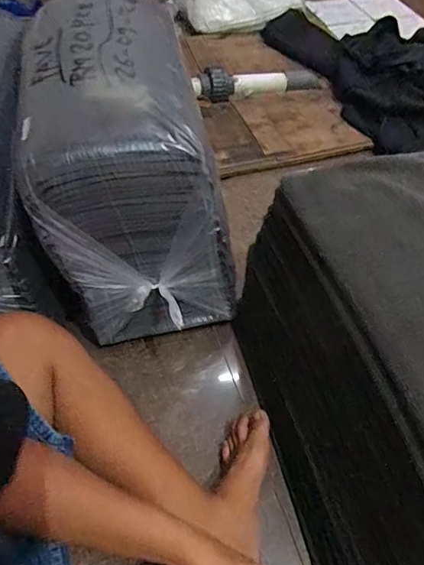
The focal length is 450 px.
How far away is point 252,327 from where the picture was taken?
0.79m

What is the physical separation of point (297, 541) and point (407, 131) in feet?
3.10

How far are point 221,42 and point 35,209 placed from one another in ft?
4.09

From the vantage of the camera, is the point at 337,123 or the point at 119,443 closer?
the point at 119,443

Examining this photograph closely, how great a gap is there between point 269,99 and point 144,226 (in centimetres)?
90.5

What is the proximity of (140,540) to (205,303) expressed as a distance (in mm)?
379

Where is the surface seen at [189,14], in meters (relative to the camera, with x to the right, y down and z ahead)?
(-0.079, -0.951, 1.606)

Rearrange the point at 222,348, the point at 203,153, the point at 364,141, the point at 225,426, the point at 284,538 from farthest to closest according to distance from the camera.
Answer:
1. the point at 364,141
2. the point at 222,348
3. the point at 225,426
4. the point at 284,538
5. the point at 203,153

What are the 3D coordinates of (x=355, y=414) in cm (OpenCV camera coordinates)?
(20.9, 19.1, 65.6)

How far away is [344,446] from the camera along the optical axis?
651 millimetres

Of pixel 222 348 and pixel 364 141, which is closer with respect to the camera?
pixel 222 348

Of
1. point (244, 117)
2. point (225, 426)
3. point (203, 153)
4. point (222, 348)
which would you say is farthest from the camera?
point (244, 117)

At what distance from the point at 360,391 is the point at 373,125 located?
77.4cm

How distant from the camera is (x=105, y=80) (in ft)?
1.97

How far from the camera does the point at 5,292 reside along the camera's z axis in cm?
67.1

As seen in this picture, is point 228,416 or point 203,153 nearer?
point 203,153

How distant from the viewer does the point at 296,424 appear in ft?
2.27

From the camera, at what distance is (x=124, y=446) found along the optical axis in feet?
1.91

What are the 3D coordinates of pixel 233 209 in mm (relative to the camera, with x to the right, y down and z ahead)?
(47, -160, 986)

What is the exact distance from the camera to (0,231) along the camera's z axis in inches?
23.76

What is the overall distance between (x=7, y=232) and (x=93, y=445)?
11.74 inches

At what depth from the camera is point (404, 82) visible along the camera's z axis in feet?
3.81

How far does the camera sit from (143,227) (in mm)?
610
